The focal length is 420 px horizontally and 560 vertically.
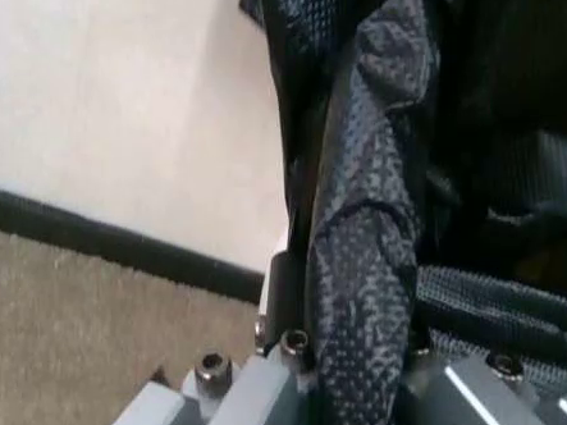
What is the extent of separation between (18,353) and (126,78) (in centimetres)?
25.4

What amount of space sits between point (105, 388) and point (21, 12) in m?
0.305

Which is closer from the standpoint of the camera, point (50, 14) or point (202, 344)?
point (50, 14)

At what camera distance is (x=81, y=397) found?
0.463 metres

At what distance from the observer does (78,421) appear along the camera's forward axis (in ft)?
1.477

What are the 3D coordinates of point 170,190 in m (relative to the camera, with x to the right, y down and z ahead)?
(-0.135, -0.020, 0.509)

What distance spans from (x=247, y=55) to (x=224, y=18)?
0.120 ft

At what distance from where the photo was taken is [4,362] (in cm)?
44.0

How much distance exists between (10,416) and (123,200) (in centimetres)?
20.7

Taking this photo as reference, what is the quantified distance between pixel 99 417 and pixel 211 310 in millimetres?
189

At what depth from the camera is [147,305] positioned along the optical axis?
1.832 ft

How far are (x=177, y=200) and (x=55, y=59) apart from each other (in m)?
0.174

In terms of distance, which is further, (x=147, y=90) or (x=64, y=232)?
(x=64, y=232)

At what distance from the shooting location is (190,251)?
572mm

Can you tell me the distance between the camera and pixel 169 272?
1.905ft

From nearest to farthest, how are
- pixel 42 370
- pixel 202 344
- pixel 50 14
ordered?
pixel 50 14 → pixel 42 370 → pixel 202 344

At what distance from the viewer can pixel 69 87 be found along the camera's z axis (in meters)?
0.419

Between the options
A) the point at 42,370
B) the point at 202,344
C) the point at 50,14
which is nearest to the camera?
the point at 50,14

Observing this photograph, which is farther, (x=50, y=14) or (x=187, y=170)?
(x=187, y=170)

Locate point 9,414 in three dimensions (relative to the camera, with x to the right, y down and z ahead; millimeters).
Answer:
(-280, 155, 421)

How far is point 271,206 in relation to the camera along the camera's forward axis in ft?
1.792

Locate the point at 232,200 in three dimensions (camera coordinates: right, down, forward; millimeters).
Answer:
(-63, -11, 529)

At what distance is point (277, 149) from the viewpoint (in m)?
0.496
